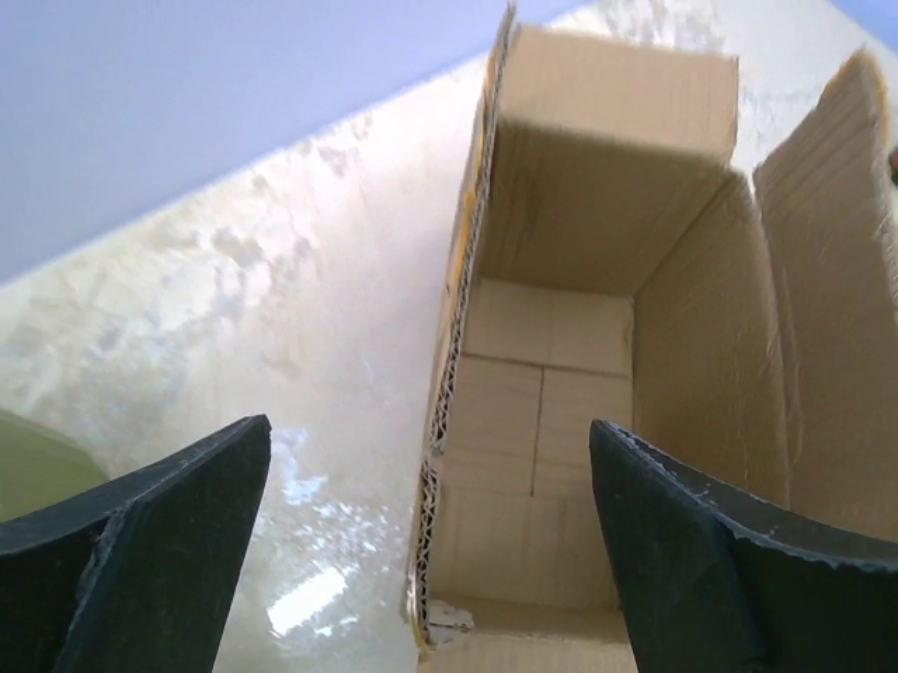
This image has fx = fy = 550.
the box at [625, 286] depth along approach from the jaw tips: 9.8 in.
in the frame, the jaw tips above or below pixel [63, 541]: Above.
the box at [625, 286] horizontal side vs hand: Right.
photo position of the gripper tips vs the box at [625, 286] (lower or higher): Lower.
